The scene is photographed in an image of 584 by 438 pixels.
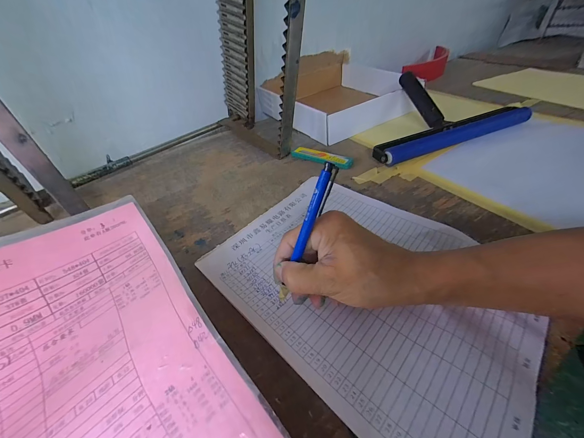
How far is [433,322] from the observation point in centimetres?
20.5

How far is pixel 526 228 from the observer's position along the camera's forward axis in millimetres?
272

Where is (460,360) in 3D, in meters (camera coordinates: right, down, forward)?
(0.123, 0.104, 0.180)

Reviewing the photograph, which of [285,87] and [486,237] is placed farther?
[285,87]

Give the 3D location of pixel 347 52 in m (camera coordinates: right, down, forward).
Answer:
(0.150, -0.452, 0.669)

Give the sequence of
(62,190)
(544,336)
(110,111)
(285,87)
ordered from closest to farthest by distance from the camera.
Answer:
(544,336)
(62,190)
(285,87)
(110,111)

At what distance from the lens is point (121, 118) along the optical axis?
1.604ft

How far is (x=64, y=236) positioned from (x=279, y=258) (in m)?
0.176

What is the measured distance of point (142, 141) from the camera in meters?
0.528

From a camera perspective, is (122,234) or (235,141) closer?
(122,234)

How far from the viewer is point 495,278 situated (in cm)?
17.6

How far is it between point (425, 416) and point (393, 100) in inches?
20.73

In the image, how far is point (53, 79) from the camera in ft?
1.332

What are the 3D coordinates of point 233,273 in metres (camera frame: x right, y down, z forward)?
(-0.063, 0.059, 0.266)

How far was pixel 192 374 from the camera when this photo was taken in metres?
0.147

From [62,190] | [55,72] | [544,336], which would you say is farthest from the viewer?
[55,72]

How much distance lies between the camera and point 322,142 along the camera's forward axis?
18.46 inches

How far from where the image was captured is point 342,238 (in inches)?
7.60

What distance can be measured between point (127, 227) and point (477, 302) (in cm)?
29.3

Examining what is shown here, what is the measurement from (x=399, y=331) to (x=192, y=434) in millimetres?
162

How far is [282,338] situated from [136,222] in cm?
16.4

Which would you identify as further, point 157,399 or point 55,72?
point 55,72

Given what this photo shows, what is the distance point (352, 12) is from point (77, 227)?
0.783m
